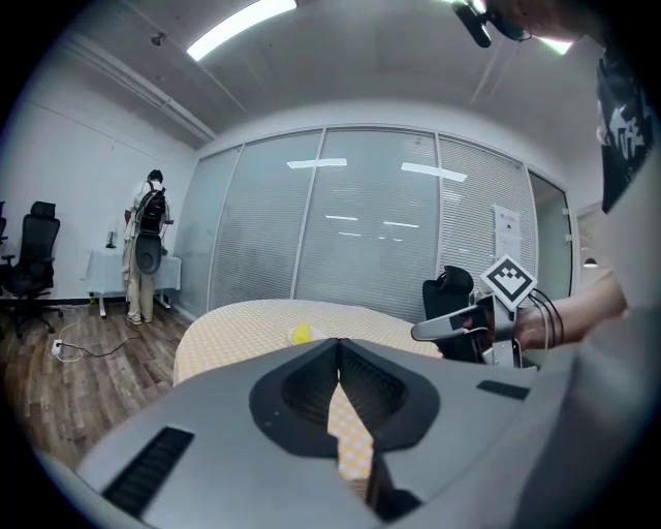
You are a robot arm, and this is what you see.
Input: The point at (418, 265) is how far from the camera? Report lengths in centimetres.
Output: 107.5 centimetres.
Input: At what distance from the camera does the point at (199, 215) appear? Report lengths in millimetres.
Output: 1640 millimetres.
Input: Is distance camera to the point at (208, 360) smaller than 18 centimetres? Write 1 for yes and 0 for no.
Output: 0
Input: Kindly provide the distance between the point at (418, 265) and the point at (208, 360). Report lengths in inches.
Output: 49.0 inches.
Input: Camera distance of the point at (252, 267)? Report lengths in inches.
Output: 54.4 inches.
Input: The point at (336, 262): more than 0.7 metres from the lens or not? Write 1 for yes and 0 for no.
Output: 1
